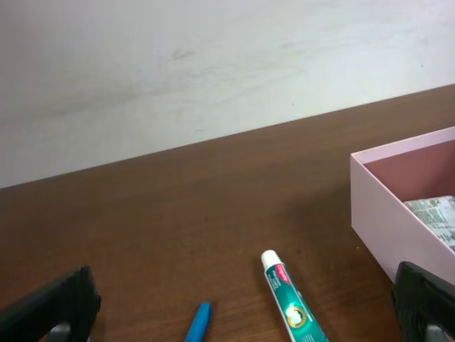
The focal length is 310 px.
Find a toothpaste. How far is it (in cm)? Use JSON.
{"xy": [308, 328], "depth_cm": 23.3}
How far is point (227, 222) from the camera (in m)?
0.390
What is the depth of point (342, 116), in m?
0.596
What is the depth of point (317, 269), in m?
0.302
